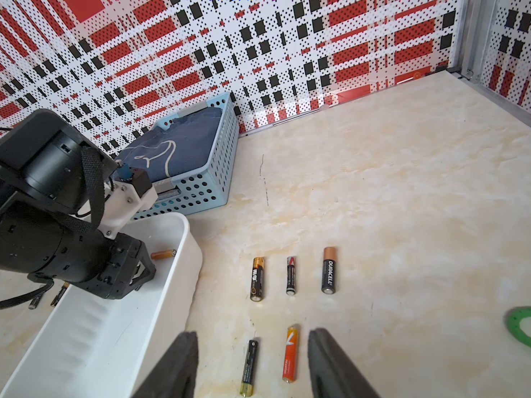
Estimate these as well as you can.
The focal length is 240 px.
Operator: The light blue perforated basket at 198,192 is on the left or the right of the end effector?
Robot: Going by the photo, left.
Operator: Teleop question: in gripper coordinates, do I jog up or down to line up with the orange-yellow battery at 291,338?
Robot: To aim directly at the orange-yellow battery at 291,338, the end effector must shift, in its own frame, down.
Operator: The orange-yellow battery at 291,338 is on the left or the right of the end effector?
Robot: Going by the photo, right.
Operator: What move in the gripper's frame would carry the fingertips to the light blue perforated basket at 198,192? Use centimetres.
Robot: You'd move 8.8 cm to the left, 6.3 cm down and 30.8 cm forward.
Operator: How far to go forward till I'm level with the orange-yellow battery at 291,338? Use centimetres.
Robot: 9.5 cm from the fingertips.
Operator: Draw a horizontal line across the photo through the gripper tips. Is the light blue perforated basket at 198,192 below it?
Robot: No.
